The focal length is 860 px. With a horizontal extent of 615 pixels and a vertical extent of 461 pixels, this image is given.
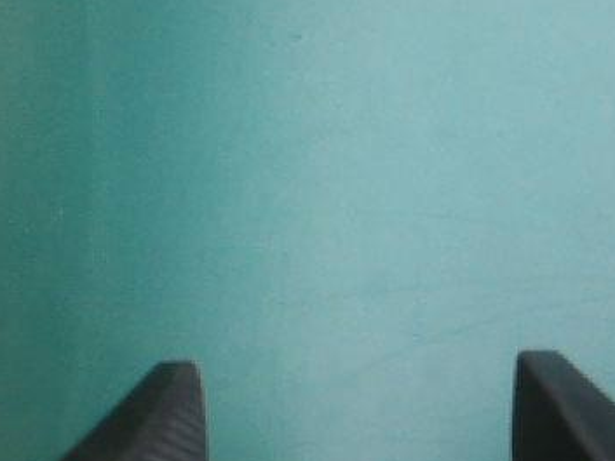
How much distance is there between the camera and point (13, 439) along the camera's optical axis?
0.294 meters

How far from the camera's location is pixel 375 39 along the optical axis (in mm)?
353

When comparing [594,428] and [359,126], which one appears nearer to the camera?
[594,428]

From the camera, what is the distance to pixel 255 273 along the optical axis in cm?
32.0

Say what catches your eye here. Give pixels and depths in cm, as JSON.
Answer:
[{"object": "bare teal-green cover", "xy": [410, 79], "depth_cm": 35.1}]

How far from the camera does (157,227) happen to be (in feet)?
1.046

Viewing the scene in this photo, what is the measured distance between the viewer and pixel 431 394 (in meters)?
0.319

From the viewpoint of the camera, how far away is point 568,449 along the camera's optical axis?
0.304ft

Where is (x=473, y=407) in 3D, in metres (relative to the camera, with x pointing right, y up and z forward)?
(0.061, -0.066, 0.321)

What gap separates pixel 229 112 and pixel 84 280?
84 mm

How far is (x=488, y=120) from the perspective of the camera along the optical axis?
0.352 meters

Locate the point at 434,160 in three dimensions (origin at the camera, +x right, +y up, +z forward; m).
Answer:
(0.051, 0.028, 0.344)

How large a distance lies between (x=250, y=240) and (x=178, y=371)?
0.210m

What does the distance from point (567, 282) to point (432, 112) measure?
0.087 m

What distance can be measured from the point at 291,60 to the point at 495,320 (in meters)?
0.131

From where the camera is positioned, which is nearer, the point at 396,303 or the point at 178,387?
the point at 178,387

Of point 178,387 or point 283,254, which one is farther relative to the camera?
point 283,254

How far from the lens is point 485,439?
31.8cm
